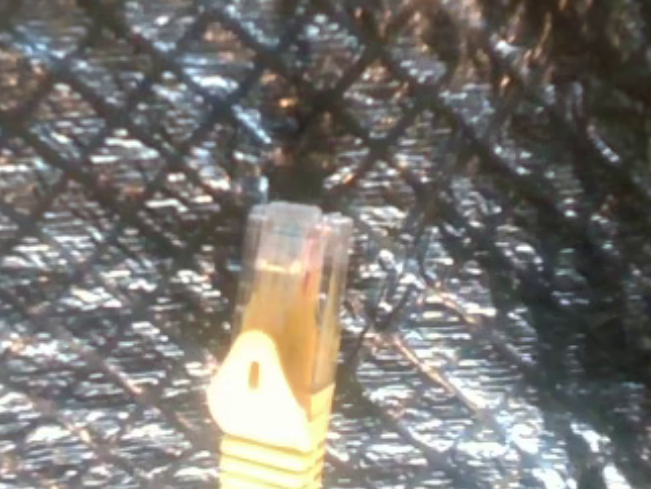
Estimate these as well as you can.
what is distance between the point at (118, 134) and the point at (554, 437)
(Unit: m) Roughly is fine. 0.07
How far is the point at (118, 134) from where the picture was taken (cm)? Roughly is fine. 14
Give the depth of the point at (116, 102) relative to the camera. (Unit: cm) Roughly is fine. 14
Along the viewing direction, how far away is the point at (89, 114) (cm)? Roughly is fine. 14
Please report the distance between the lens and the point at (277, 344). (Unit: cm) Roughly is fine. 14
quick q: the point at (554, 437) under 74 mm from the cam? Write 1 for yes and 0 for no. 0
